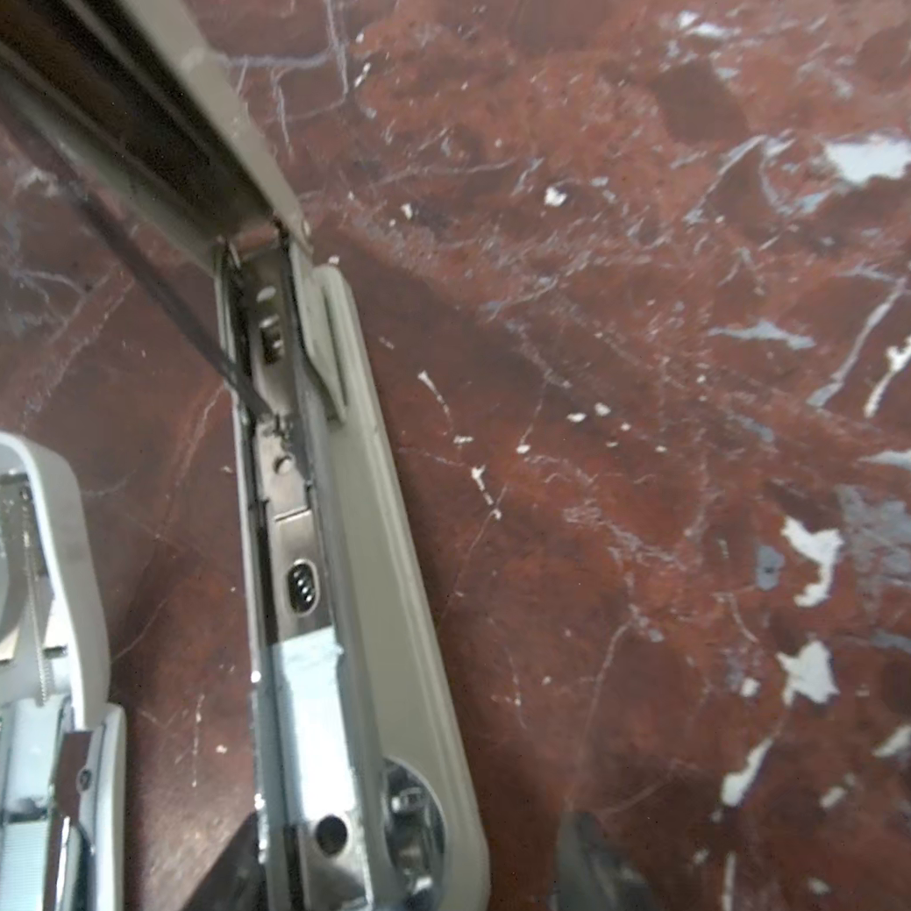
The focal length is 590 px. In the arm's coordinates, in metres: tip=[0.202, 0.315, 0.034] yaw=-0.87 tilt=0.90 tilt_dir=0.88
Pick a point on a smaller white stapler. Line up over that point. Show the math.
Smaller white stapler: pixel (4, 501)
Where the gripper would land: (405, 838)
Error right in the picture: about -0.087 m
Error up in the picture: about 0.061 m
Picture right, in the arm's axes = (cos(yaw), sin(yaw)) = (cos(-0.87), sin(-0.87)) = (0.645, -0.764)
Picture up, in the arm's axes = (-sin(yaw), cos(yaw)) = (0.764, 0.645)
Move = error right * picture right + error up * picture up = -0.087 * (0.645, -0.764) + 0.061 * (0.764, 0.645) = (-0.010, 0.106) m
Target = tip + move = (0.202, 0.315) + (-0.010, 0.106) = (0.192, 0.421) m
Length of the move = sqrt((-0.010)^2 + 0.106^2) = 0.106 m
Lined up before the move (within 0.02 m)? 0.106 >= 0.02, so no
